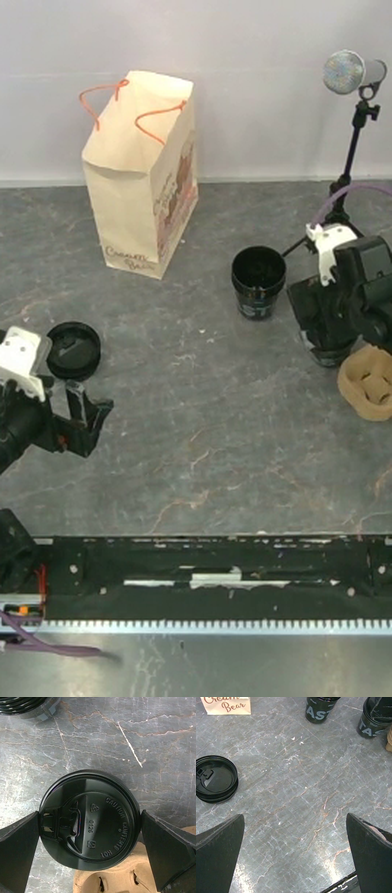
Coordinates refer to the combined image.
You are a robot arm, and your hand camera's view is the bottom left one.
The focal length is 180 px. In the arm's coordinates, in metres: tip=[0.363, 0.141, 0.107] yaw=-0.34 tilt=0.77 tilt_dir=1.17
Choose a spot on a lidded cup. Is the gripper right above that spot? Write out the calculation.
Lidded cup: pixel (89, 819)
Going straight down, the gripper lands at: (90, 815)
Error right in the picture ≈ -0.001 m
Error up in the picture ≈ -0.003 m
Picture right, in the arm's axes = (cos(yaw), sin(yaw)) = (cos(-0.34), sin(-0.34)) = (0.943, -0.333)
Picture up, in the arm's axes = (-sin(yaw), cos(yaw)) = (0.333, 0.943)
Move = error right · picture right + error up · picture up = -0.001 · (0.943, -0.333) + (-0.003) · (0.333, 0.943) = (-0.002, -0.002) m
New position = tip + move = (0.363, 0.141) + (-0.002, -0.002) = (0.361, 0.139) m
Distance to move = √((-0.002)² + (-0.002)²) = 0.003 m
Lined up (within 0.02 m)? 0.003 < 0.02, so yes
